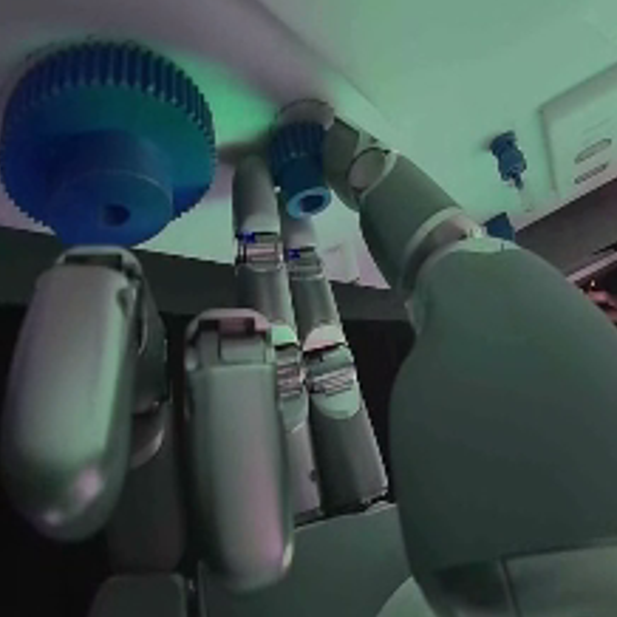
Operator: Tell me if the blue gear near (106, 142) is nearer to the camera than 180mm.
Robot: yes
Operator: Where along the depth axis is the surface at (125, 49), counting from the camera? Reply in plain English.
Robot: Measured from the camera, the surface at (125, 49) is 79mm away.
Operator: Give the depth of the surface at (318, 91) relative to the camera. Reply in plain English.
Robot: The camera sees the surface at (318, 91) at a depth of 110mm.
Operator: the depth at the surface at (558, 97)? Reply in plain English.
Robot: From the viewpoint of this photo, the surface at (558, 97) is 131mm away.
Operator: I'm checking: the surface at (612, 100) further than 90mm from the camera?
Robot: yes
